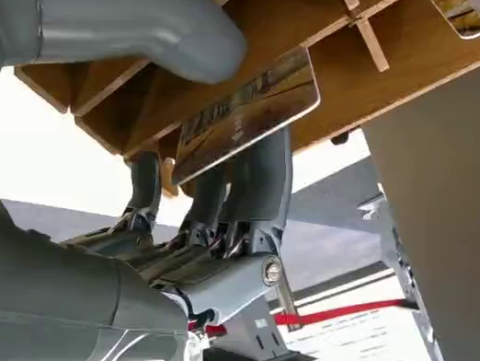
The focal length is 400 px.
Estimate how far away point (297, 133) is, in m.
0.152
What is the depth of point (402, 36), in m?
0.142
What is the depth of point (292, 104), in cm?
11.3
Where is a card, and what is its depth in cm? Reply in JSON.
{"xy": [249, 114], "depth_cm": 12.4}
